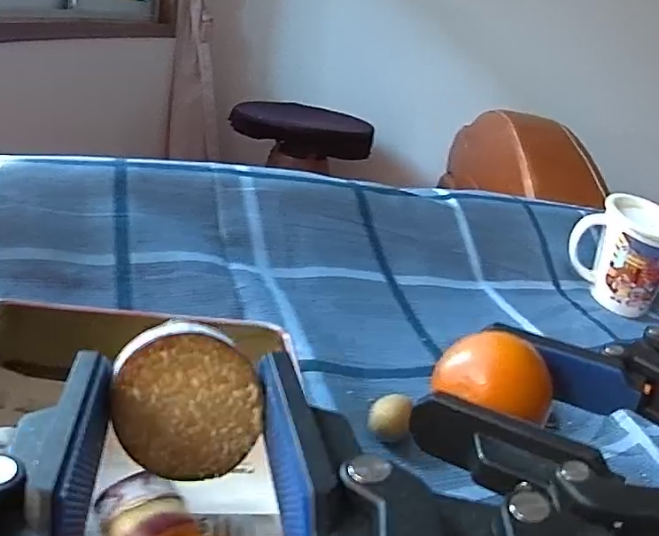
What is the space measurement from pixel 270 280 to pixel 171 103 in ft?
7.164

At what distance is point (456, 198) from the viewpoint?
0.524m

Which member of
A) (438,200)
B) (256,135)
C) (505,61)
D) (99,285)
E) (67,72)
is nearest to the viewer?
(99,285)

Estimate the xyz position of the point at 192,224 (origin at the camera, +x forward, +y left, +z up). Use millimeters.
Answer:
(397, 103, 33)

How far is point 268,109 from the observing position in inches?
86.99

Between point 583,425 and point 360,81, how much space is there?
235.8 cm

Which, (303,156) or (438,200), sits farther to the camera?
(303,156)

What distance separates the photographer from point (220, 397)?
4.30 inches

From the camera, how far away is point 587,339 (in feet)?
1.415

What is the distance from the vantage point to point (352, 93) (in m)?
2.493

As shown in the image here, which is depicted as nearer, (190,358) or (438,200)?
(190,358)

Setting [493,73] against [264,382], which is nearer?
[264,382]

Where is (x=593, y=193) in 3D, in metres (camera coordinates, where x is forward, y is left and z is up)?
(1.330, -0.726, 0.179)

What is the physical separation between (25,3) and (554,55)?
223.2 centimetres

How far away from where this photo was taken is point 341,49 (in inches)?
95.26

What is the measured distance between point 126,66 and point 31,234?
5.898 ft

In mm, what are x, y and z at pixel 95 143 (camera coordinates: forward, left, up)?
(1805, 844, 455)

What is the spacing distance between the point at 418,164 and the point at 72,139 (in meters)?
1.601

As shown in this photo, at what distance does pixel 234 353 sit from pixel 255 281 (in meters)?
0.259

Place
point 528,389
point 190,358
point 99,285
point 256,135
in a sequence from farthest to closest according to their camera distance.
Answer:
point 256,135 > point 99,285 > point 528,389 > point 190,358

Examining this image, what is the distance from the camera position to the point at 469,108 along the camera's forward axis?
2.440 m

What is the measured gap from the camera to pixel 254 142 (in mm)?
2431

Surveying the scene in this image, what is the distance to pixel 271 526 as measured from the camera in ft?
0.680
